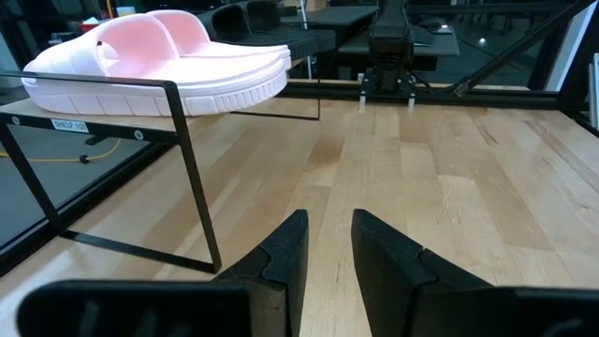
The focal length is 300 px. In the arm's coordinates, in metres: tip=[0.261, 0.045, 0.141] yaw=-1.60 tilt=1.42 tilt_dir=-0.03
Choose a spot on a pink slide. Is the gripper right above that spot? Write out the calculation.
Pink slide: at (226, 83)
Where the gripper would land: below the image
Offset right in the image ~ -0.064 m
Offset up in the image ~ 0.128 m
Image right, in the arm's axes = (cos(yaw), sin(yaw)) = (cos(-1.60), sin(-1.60)) = (-0.029, -1.000)
Image up, in the arm's axes = (-sin(yaw), cos(yaw)) = (1.000, -0.029)
Move = offset right * image right + offset up * image up = -0.064 * (-0.029, -1.000) + 0.128 * (1.000, -0.029) = (0.130, 0.060) m
Target = tip + move = (0.261, 0.045) + (0.130, 0.060) = (0.391, 0.105) m
Length of the move = sqrt(0.130**2 + 0.060**2) = 0.143 m
Lined up (within 0.02 m)? 0.143 >= 0.02, so no
